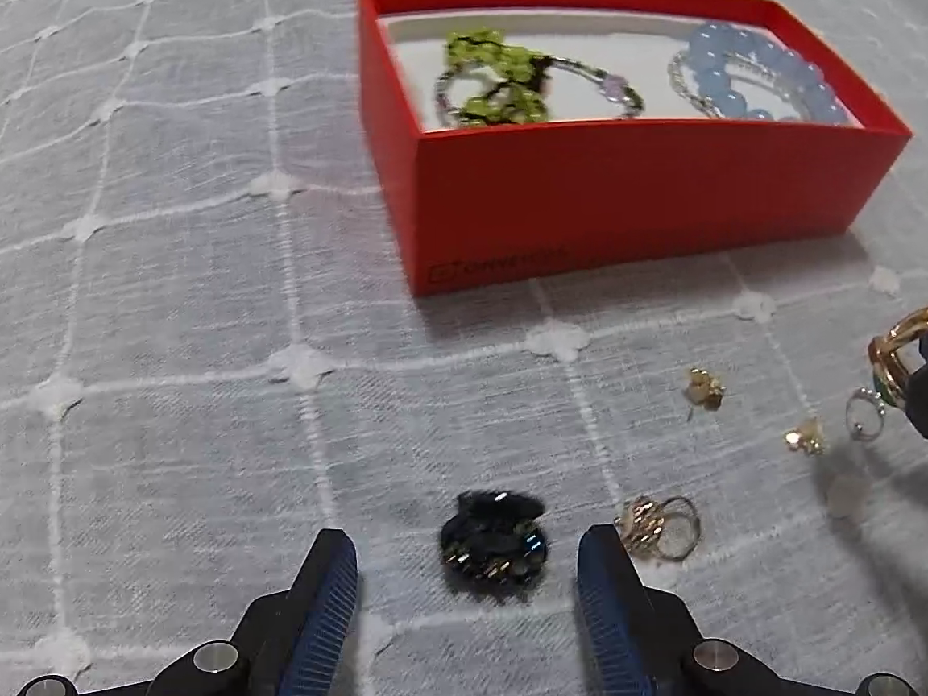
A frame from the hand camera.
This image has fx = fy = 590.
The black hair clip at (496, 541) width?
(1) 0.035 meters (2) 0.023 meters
(2) 0.023 meters
